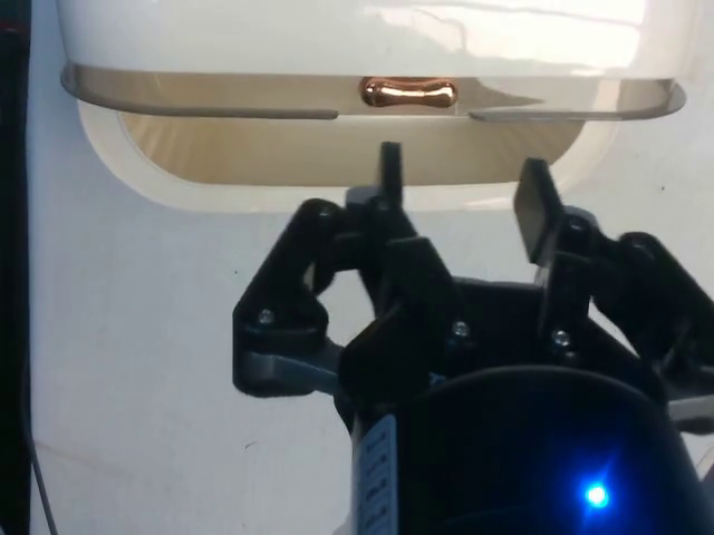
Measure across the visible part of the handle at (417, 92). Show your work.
Physical size ≈ 4.6 cm
Edge pixels: (360, 92), (456, 92)
Size in pixels = 456 − 360 = 96 px
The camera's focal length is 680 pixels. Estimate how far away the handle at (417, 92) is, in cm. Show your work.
Distance from the camera = focal length × physical size / size in pixels = 680 × 4.6 / 96 = 32.6 cm
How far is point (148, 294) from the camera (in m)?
0.646
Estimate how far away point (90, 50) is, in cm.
29.9
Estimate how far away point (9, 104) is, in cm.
54.5
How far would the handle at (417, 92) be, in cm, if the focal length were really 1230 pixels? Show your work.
Distance from the camera = focal length × physical size / size in pixels = 1230 × 4.6 / 96 = 58.9 cm
